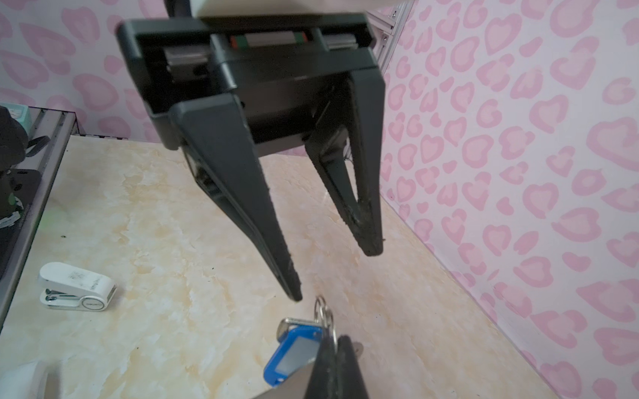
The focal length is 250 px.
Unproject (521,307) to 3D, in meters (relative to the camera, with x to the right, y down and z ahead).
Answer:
(0.418, 0.210, 0.492)

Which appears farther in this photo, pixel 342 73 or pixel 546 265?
pixel 546 265

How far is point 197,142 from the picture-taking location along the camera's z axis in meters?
0.085

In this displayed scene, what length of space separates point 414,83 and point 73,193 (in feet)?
2.567

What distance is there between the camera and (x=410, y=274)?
21.10 inches

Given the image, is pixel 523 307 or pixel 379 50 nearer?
pixel 523 307

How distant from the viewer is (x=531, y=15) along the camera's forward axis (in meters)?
0.489

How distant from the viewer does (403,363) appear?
375 mm

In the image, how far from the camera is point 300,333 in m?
0.106

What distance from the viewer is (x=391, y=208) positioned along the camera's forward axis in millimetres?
739

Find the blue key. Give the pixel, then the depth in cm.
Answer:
[294, 355], 11.6 cm

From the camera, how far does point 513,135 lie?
513 millimetres

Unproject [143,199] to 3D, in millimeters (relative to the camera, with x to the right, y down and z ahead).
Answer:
(-307, 1, 463)

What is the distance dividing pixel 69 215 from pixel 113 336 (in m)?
0.209

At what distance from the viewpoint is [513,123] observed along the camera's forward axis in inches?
20.20

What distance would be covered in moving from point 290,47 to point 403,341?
435mm

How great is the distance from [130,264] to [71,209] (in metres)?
0.136

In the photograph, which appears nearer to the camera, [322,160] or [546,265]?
[322,160]
